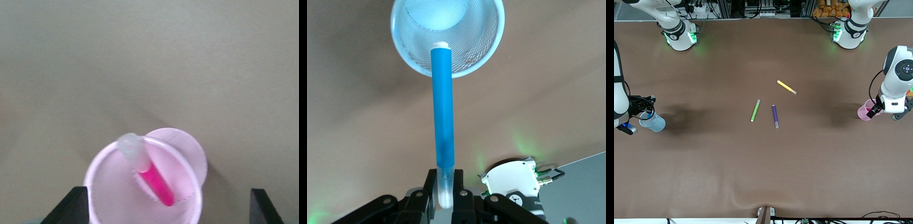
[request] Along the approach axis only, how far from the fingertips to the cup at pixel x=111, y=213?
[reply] 6.0 centimetres
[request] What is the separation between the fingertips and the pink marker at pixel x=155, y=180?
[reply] 6.9 centimetres
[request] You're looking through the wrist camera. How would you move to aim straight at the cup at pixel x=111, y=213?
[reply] left 5.3 centimetres / down 3.6 centimetres
